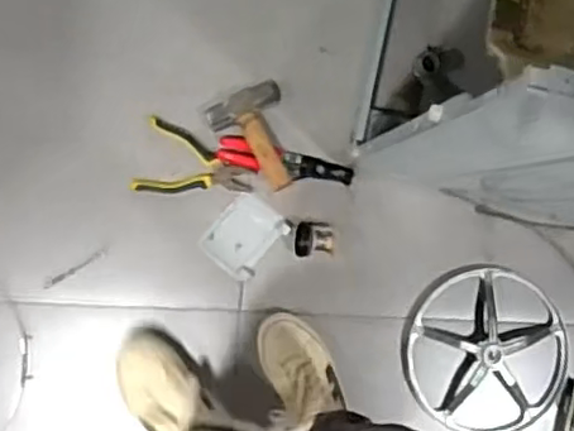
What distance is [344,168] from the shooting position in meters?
1.230

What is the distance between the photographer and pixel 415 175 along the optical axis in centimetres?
123.0

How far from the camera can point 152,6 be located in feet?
4.073

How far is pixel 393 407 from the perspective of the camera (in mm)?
1232

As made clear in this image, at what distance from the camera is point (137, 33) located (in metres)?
1.239

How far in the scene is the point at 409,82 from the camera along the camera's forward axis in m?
1.247

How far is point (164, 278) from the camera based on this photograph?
4.096 ft

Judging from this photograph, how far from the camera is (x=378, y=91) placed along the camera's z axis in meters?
1.247

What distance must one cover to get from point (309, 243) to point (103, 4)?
495mm

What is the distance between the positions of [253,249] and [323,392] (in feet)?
0.797

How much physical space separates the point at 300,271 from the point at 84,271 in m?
0.333

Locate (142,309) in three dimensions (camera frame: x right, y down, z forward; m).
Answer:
(-0.225, 0.145, 1.258)

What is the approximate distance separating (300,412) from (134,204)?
16.07 inches

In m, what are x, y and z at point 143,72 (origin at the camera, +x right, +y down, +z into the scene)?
(-0.226, -0.227, 1.241)

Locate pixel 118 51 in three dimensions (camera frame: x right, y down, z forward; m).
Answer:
(-0.264, -0.260, 1.235)

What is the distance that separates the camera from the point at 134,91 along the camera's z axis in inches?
48.62

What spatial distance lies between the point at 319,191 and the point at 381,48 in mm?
247

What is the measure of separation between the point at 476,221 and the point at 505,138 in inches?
5.71
